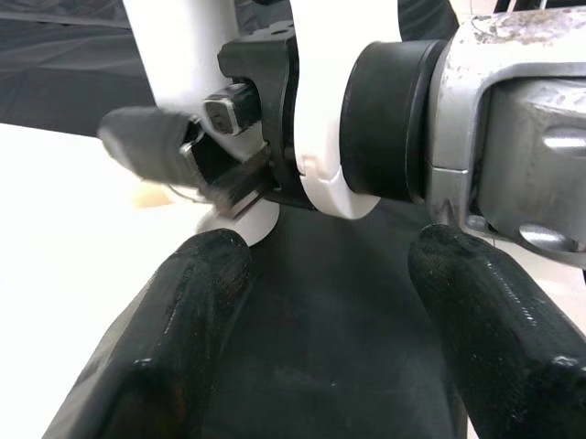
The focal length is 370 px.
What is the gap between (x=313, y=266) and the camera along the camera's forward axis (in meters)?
0.220

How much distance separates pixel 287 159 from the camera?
105 mm

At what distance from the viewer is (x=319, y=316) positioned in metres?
0.199

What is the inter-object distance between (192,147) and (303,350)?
12.2 centimetres

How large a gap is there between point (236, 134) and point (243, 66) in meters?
0.020

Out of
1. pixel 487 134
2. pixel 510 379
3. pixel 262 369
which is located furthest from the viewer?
pixel 262 369

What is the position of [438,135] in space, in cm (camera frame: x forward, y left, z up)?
(8.4, -3.2, 1.9)

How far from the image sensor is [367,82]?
0.307 ft

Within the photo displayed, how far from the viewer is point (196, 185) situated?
116 mm

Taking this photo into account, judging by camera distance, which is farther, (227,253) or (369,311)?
(369,311)

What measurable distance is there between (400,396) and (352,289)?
59 millimetres

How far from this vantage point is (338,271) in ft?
0.713

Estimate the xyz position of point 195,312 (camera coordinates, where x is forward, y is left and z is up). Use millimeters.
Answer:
(65, 17, -16)

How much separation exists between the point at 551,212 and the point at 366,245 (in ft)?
0.504

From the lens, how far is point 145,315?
6.1 centimetres

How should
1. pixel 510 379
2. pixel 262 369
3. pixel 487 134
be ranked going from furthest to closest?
1. pixel 262 369
2. pixel 487 134
3. pixel 510 379

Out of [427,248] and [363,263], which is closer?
[427,248]

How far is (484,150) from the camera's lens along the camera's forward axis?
8.3 centimetres

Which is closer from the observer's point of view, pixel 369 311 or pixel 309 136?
pixel 309 136

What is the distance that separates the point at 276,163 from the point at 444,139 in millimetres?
47

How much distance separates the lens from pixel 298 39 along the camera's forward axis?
3.74 inches

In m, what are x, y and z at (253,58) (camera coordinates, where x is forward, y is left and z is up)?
(0.102, 0.012, 0.044)

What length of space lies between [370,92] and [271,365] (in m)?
0.142
